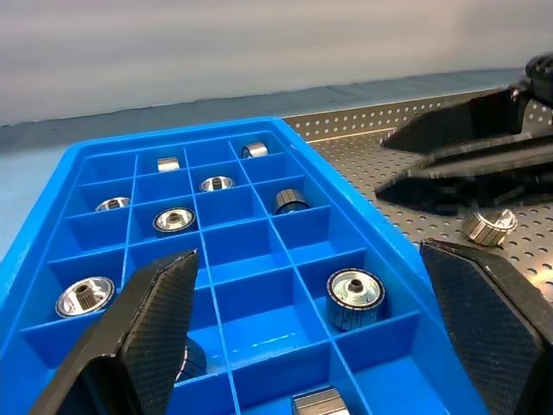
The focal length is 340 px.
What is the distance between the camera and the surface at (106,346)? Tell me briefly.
The camera depth at the surface at (106,346) is 0.060 metres.
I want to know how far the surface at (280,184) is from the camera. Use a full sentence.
Relative to the camera, the surface at (280,184) sits at a depth of 0.314 metres.
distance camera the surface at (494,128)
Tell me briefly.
The camera depth at the surface at (494,128) is 0.186 metres.
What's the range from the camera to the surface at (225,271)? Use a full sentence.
In this image, the depth of the surface at (225,271) is roughly 0.264 metres.
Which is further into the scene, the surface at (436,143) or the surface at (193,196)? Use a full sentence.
Of the surface at (436,143) and the surface at (193,196), the more remote from the camera is the surface at (193,196).
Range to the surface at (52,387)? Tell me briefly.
The depth of the surface at (52,387) is 0.055 metres.
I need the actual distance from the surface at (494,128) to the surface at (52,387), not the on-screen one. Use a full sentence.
In the real scene, the surface at (494,128) and the surface at (52,387) are separated by 0.217 metres, point to point.
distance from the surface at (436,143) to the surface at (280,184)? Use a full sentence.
The surface at (436,143) and the surface at (280,184) are 0.144 metres apart.
